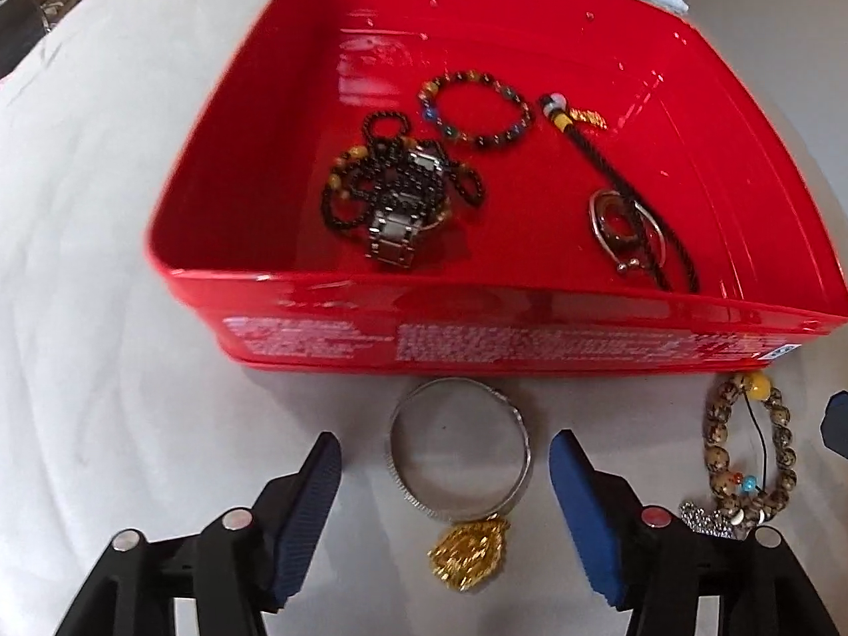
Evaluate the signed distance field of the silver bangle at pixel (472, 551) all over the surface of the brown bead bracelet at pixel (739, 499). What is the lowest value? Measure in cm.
8
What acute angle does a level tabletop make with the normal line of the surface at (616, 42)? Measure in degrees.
3
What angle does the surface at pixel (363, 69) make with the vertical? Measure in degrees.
89
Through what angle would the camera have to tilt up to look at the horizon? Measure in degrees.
66
